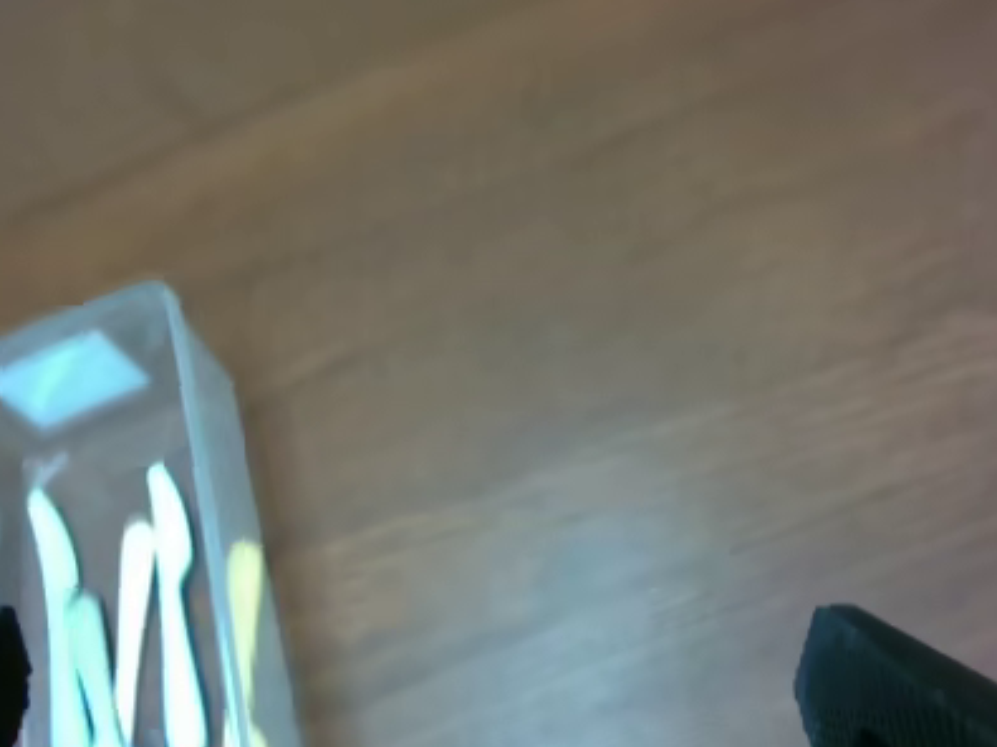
In the direction the gripper is pointing, how far off is the white plastic knife at (172, 541)? About 12.6 in.
How much lateral travel brings the tool tip in line with the white plastic knife at (172, 541)? 5.3 in left.
